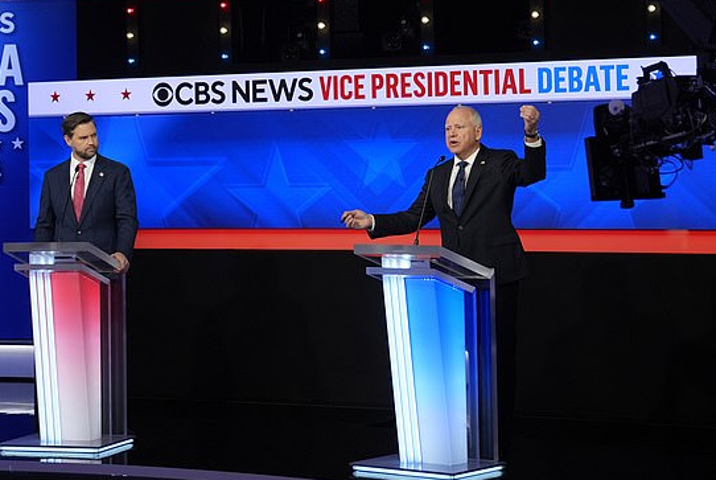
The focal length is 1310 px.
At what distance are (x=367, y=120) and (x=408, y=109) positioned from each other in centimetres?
24

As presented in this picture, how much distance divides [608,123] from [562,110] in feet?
3.87

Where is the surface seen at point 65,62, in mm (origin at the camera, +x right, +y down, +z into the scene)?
(-1718, -1040, 7699)

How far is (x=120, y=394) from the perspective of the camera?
5509 millimetres

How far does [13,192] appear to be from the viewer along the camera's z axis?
782 centimetres

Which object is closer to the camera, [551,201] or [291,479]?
[291,479]

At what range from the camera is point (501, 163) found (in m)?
5.26

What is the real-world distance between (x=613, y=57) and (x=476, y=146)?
149 cm

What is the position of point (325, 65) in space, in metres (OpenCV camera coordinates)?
(-0.17, -0.93, 6.95)

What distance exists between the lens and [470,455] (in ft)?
16.0

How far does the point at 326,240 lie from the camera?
6961 millimetres

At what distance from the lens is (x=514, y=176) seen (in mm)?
5241

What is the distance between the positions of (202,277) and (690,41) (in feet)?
9.20

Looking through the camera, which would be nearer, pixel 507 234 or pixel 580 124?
pixel 507 234

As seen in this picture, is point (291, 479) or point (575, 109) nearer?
point (291, 479)

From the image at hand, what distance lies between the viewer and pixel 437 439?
472cm

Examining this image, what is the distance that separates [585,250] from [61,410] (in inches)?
106

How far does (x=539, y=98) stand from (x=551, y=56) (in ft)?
0.72

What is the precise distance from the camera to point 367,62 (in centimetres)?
690

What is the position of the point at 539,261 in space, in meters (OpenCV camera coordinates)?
(0.88, 0.10, 6.37)

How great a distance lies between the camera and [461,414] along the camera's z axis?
4.80 metres
